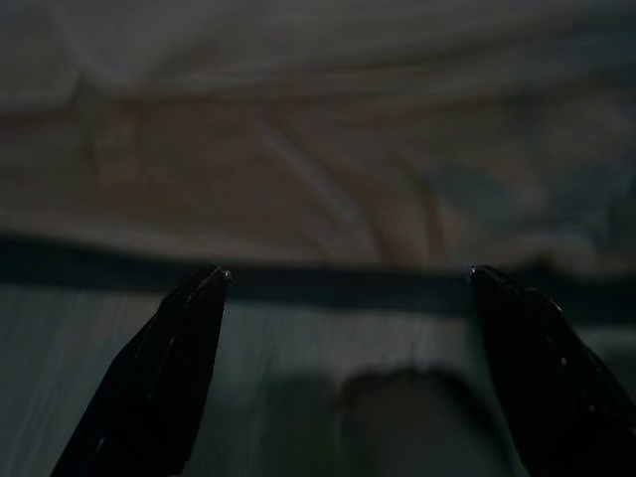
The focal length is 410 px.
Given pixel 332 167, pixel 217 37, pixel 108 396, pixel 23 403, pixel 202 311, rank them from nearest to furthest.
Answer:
pixel 108 396 → pixel 202 311 → pixel 217 37 → pixel 332 167 → pixel 23 403

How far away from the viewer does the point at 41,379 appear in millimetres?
487

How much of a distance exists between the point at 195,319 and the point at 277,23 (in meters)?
0.11

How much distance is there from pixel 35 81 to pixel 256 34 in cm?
10.6

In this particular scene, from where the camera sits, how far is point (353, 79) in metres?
0.16

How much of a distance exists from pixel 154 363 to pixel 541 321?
0.07 meters

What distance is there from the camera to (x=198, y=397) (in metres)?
0.09

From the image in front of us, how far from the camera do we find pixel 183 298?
0.278 feet

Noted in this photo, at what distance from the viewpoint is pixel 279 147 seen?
0.19m

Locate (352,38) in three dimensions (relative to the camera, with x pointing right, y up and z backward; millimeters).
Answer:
(11, 71, -145)

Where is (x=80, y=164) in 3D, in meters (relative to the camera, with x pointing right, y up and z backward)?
(-0.130, 0.039, -0.219)

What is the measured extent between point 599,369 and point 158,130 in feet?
0.63

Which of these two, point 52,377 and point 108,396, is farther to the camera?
point 52,377

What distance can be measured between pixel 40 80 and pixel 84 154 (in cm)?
4.4

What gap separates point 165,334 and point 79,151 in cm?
17.8

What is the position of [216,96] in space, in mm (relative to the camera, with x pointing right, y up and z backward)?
(-44, 60, -173)

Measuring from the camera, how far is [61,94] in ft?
0.60

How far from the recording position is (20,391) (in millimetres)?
482

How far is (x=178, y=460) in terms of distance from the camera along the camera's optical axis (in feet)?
0.25

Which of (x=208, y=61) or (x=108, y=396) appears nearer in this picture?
(x=108, y=396)

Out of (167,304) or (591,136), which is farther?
(591,136)

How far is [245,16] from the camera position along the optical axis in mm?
146

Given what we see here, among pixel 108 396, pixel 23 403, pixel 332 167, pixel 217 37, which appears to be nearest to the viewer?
pixel 108 396
